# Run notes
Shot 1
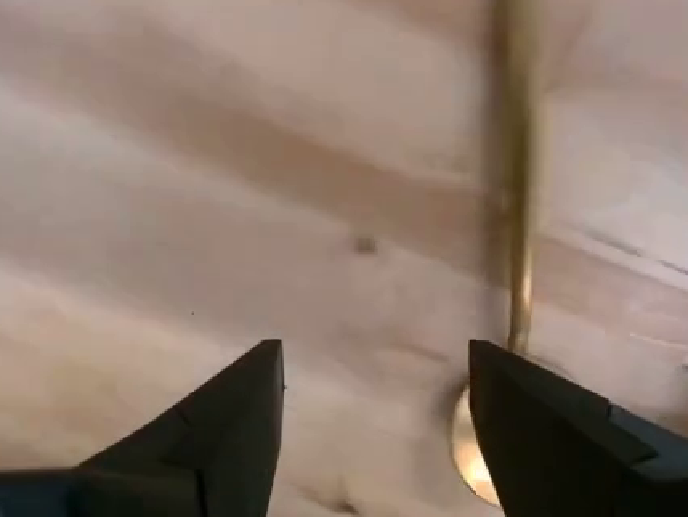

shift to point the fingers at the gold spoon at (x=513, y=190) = Right: 3 centimetres / up: 3 centimetres.
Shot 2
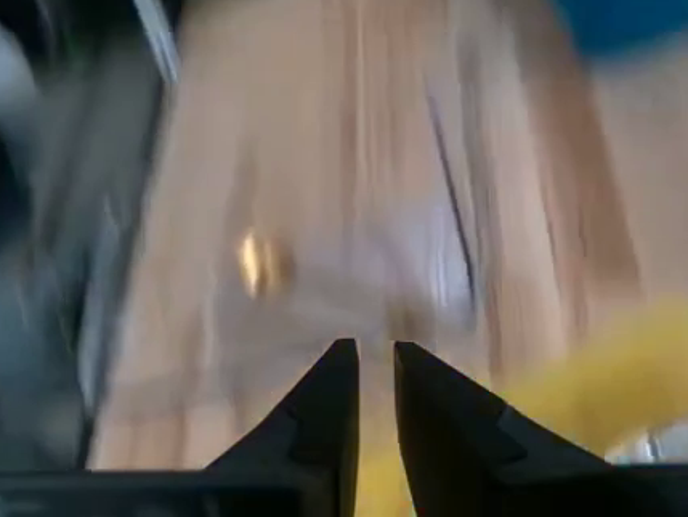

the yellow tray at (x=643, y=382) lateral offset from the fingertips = Right: 15 centimetres.
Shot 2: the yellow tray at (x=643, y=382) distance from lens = 26 centimetres.
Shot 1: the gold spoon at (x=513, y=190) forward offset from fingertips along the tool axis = 2 centimetres.
